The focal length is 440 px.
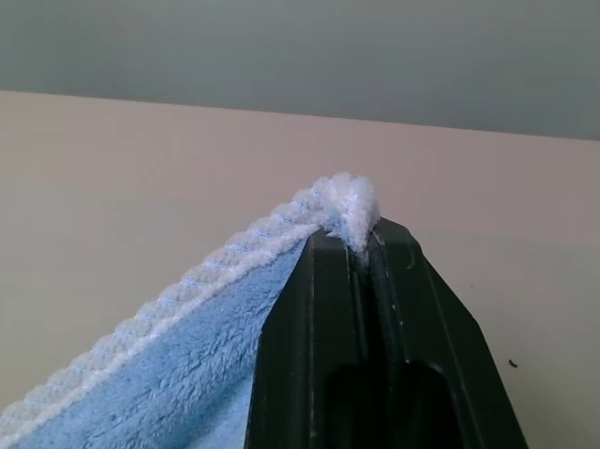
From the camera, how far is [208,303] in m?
0.095

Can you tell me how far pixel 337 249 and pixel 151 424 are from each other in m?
0.058

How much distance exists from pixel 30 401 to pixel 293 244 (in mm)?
75

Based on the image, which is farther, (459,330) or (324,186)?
(324,186)

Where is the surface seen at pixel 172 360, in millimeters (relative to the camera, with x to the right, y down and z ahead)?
(-27, 29, 94)

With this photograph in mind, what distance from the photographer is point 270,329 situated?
68 millimetres

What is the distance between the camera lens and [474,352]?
62 millimetres

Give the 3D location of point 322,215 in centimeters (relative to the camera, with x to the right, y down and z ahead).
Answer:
(0.5, -0.2, 9.3)

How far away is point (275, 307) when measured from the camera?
72mm

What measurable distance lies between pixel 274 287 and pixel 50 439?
0.196 feet

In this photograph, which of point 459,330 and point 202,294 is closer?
point 459,330

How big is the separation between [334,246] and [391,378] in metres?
0.027

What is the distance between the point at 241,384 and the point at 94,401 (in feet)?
0.107

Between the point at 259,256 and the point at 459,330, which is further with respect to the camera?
the point at 259,256

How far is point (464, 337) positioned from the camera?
63mm

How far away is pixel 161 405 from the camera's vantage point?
9.5cm

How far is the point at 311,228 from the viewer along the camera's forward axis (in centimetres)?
9.4

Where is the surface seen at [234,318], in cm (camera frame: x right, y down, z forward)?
(-1.4, 2.1, 9.9)

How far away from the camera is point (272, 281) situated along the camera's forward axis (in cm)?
10.1

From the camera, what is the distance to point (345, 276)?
0.238 ft

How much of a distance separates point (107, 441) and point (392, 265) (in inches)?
2.90
